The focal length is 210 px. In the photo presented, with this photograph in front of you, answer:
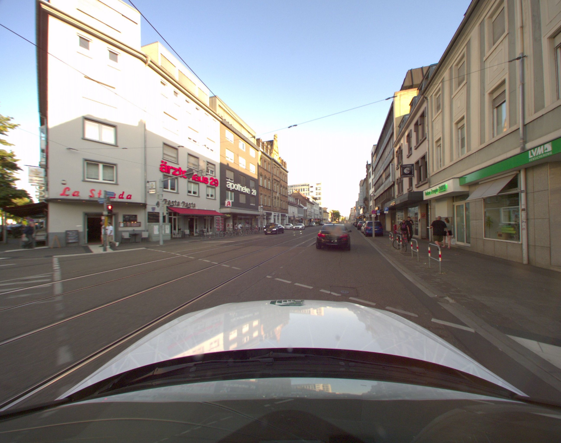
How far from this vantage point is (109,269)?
23.4ft

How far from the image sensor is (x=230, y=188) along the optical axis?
31679mm

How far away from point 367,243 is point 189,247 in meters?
12.8

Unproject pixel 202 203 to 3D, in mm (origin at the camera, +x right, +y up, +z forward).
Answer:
(-10117, 2040, 25903)

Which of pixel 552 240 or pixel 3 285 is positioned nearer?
pixel 3 285

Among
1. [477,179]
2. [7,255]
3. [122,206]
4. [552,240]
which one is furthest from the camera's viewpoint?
[122,206]

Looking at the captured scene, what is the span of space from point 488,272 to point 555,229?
2474 mm

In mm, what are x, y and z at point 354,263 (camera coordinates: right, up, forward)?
(2659, -1611, 7996)

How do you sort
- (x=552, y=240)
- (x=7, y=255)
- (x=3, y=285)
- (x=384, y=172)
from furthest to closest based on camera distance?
(x=384, y=172)
(x=7, y=255)
(x=552, y=240)
(x=3, y=285)

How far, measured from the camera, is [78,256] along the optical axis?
35.9 feet

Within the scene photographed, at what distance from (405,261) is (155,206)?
67.0 ft

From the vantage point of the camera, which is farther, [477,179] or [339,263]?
[477,179]

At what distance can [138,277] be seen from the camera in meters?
5.94

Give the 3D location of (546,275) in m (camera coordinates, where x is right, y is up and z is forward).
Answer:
(7.20, -1.49, 5.77)

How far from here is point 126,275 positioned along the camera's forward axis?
624 cm

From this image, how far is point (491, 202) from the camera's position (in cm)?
943

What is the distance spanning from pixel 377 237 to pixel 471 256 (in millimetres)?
12169

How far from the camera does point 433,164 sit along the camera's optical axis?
1521 centimetres

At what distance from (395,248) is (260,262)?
8667mm

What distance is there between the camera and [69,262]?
8893mm

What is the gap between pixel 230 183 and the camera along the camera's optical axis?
3156 centimetres

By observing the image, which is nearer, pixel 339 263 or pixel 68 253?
pixel 339 263

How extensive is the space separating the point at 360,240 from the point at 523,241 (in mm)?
11084
